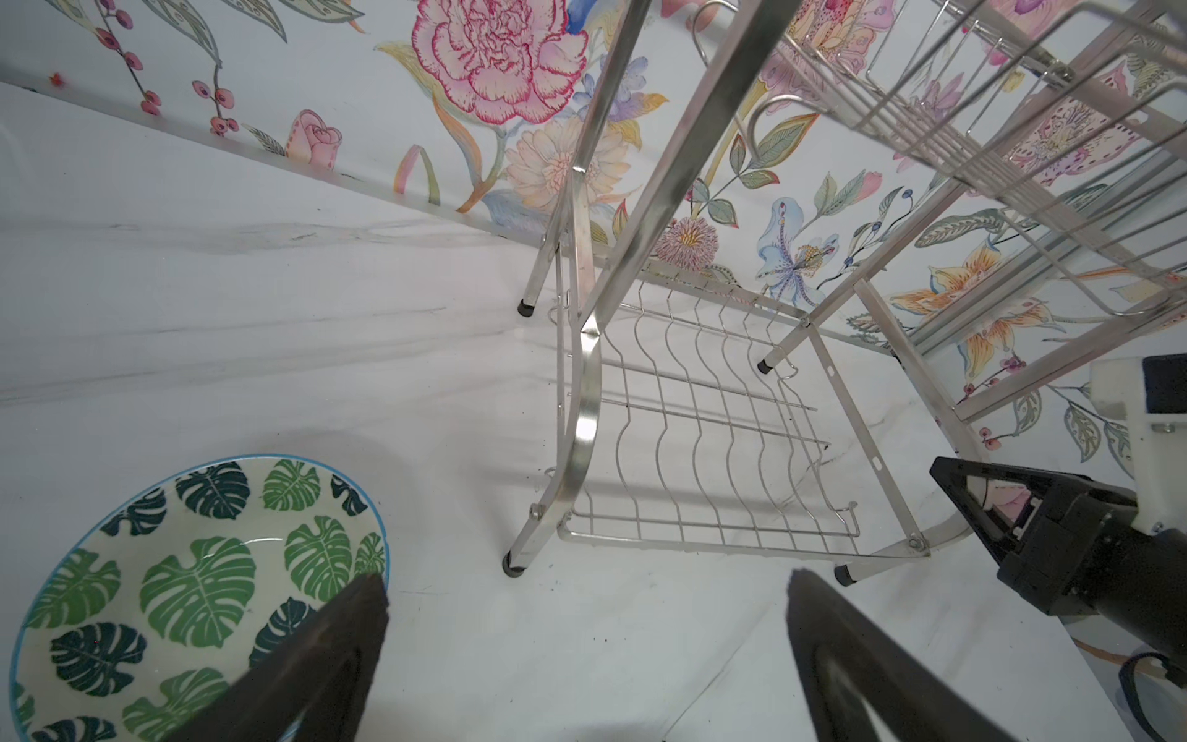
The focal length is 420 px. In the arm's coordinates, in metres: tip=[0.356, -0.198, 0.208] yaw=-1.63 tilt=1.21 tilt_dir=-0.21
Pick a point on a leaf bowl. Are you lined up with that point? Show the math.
Leaf bowl: at (192, 597)
Spot straight below the gripper: (451, 693)
Offset right in the image ≈ -0.135 m
Offset up in the image ≈ 0.033 m
Image right, in the arm's axes = (cos(yaw), sin(yaw)) = (cos(-1.63), sin(-1.63)) = (-0.059, -0.998)
Image up, in the arm's axes = (-sin(yaw), cos(yaw)) = (0.998, -0.059)
Move = offset right · image right + offset up · image up = -0.135 · (-0.059, -0.998) + 0.033 · (0.998, -0.059) = (0.041, 0.133) m
New position = tip + move = (0.356, -0.198) + (0.041, 0.133) = (0.397, -0.065) m
Length of the move = √(0.041² + 0.133²) = 0.139 m
Lined up (within 0.02 m)? 0.139 ≥ 0.02, so no
